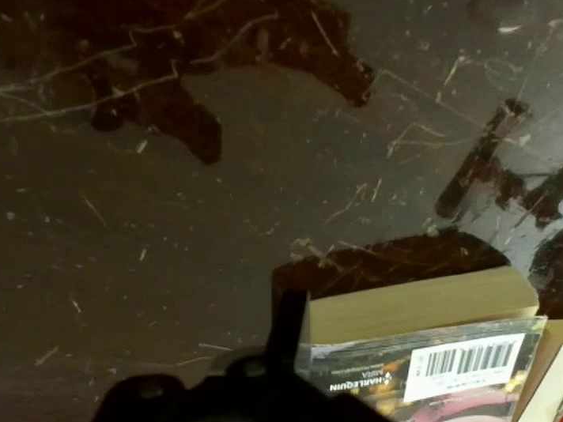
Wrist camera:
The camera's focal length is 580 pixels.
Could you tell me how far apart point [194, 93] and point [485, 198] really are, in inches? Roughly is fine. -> Best guess: 5 in.
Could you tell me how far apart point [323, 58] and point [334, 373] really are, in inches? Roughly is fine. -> Best guess: 4 in.
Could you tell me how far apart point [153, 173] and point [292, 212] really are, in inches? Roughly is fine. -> Best guess: 2 in.
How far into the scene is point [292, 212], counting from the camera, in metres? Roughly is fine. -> Estimated at 0.21 m.
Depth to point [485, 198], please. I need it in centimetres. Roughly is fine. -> Its depth is about 23 cm.
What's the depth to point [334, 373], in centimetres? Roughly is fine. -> Around 20 cm.
